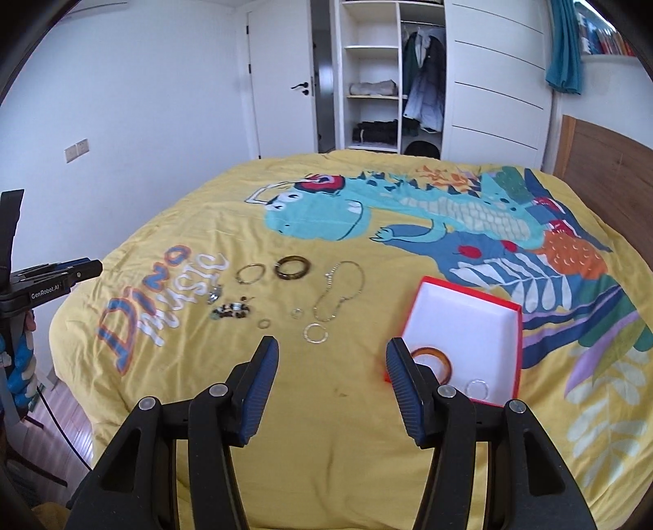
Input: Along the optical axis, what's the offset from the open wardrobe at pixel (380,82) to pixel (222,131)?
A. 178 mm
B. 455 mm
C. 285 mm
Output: B
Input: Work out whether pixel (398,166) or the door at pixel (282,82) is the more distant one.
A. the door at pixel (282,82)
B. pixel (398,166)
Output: A
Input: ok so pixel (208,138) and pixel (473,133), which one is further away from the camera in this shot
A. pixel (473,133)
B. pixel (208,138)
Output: B
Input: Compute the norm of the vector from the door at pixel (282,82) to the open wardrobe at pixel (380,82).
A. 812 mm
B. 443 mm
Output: A
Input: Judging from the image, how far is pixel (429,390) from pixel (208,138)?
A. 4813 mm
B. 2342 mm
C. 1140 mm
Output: B
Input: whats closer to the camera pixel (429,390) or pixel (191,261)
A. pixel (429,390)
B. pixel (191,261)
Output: A
